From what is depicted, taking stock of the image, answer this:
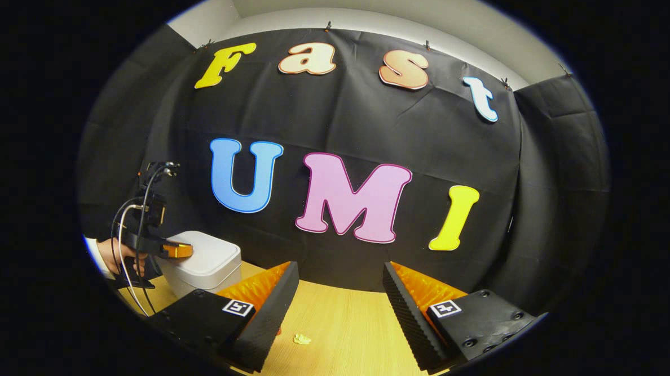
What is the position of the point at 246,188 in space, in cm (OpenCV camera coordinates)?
(-38.7, 0.4, 71.3)

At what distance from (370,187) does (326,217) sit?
0.715 ft

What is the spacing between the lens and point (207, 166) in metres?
0.71

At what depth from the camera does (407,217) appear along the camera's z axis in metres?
0.67

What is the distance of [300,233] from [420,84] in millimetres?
898

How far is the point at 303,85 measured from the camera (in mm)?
630

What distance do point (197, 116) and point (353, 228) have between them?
100.8 centimetres

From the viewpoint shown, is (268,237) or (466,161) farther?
(268,237)

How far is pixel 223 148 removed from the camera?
685 mm

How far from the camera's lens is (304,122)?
65.3 cm

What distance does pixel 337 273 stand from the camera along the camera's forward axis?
75.7 centimetres

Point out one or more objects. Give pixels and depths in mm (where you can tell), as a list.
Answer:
- desktop (340, 323): 516 mm
- garbage bin (201, 263): 307 mm
- crumpled paper (302, 339)
- black cloth wall (367, 132): 637 mm

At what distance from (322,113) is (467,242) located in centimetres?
94.6

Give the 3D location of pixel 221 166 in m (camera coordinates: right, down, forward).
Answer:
(-0.524, -0.113, 0.702)

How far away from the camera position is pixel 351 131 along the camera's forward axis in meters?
0.64

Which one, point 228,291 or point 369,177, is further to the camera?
point 369,177

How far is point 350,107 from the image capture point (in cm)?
63.2

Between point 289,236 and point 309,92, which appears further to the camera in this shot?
point 289,236
